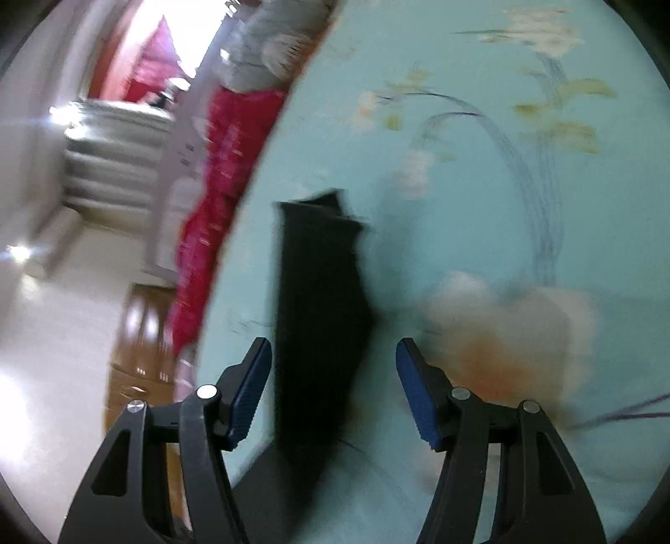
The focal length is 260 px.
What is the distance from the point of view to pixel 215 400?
0.071 metres

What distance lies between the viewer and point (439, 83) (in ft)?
0.471

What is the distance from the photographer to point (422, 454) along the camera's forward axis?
0.360 ft

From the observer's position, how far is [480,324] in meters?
0.104

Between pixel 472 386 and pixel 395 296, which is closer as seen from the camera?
pixel 472 386

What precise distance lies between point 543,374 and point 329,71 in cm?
53.7

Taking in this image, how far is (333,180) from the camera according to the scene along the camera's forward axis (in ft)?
0.871

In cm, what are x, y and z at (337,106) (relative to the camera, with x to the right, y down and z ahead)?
(0.6, -23.8, 30.2)

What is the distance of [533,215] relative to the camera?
86mm

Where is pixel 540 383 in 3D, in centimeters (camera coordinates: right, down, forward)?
(8.3, 4.2, 7.1)

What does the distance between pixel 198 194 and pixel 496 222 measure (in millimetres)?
1792

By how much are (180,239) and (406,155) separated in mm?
1789

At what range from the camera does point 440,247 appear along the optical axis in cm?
13.4

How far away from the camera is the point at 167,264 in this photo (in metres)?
1.773

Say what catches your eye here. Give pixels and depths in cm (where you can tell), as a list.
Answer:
- wooden cabinet (137, 334): 143.3 cm
- pants (318, 301)

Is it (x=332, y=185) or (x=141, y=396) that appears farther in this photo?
(x=141, y=396)

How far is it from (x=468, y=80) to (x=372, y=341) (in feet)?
0.637

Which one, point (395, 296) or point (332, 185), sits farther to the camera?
point (332, 185)
